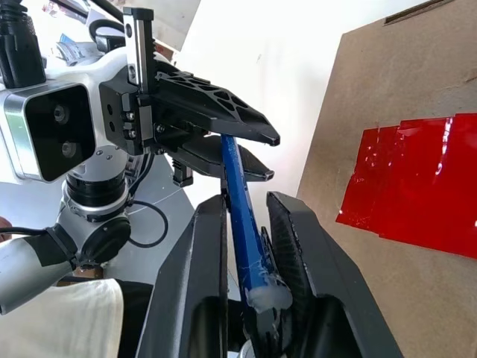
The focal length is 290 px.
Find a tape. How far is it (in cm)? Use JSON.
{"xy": [417, 180], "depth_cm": 11.2}
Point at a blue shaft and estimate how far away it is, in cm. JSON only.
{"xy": [235, 187], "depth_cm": 10.1}
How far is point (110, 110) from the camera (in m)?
0.163
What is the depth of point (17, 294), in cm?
27.2
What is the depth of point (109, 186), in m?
0.266
